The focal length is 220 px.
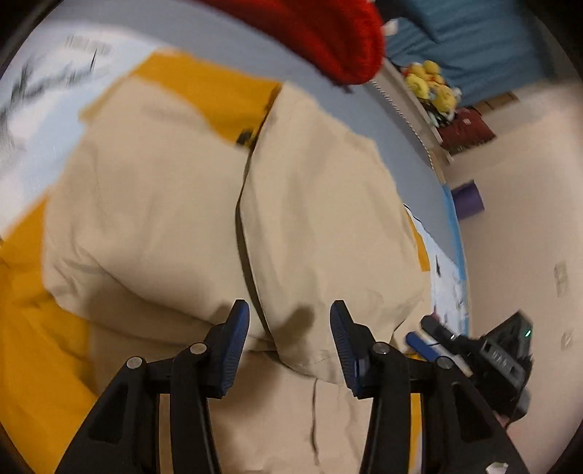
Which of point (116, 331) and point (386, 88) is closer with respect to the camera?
point (116, 331)

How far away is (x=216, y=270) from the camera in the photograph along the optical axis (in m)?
0.164

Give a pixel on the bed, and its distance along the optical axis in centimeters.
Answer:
(394, 138), 66.7 centimeters

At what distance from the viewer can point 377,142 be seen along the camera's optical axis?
1.722 feet

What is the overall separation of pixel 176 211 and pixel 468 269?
1466 mm

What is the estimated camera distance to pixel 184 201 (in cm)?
15.4

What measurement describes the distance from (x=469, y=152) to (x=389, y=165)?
43.84 inches

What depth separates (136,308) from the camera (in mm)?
119

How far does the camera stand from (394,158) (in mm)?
585

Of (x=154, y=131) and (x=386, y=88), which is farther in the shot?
(x=386, y=88)

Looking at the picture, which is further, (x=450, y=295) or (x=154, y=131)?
(x=450, y=295)

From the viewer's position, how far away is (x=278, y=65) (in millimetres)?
346

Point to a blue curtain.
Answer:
(480, 43)

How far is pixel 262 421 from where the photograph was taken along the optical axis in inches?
5.91

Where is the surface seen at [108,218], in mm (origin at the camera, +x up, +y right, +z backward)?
(19, -119, -110)

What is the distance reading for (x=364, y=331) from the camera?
8.8 centimetres

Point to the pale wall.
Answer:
[525, 182]

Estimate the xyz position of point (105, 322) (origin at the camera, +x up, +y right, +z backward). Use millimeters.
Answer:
(-49, -119, -102)

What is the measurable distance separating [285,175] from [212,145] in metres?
0.071

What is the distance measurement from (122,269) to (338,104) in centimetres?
53.9
